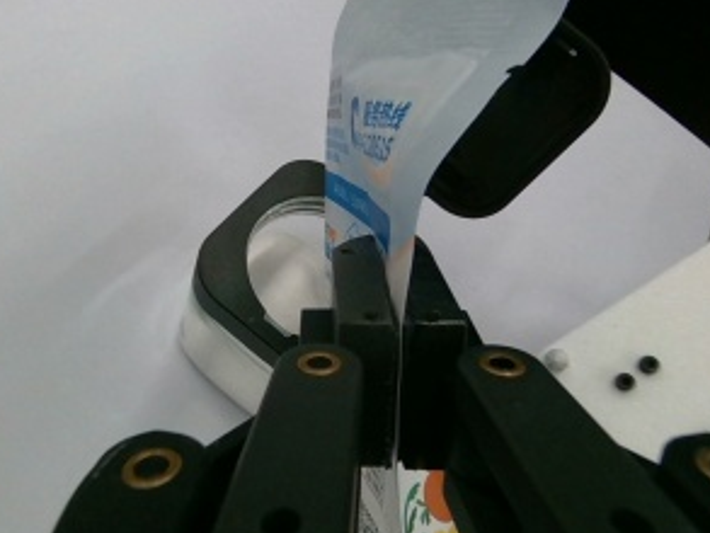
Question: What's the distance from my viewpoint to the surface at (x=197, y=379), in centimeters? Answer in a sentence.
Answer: Measured from the camera, the surface at (x=197, y=379) is 23.0 centimeters away.

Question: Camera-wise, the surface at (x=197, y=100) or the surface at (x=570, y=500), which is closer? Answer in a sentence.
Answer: Between the surface at (x=197, y=100) and the surface at (x=570, y=500), the one closer to the camera is the surface at (x=570, y=500).

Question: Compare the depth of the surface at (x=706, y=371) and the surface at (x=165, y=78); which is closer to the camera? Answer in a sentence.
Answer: Of the surface at (x=165, y=78) and the surface at (x=706, y=371), the one nearer the lens is the surface at (x=706, y=371).

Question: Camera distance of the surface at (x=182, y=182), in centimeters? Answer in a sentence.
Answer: The distance between the lens and the surface at (x=182, y=182) is 27.0 centimeters.

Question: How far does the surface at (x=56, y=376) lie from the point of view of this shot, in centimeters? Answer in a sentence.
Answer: The distance between the camera and the surface at (x=56, y=376) comes out to 20.9 centimeters.

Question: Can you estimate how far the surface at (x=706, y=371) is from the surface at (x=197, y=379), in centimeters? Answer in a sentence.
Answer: The distance from the surface at (x=197, y=379) to the surface at (x=706, y=371) is 18.6 centimeters.

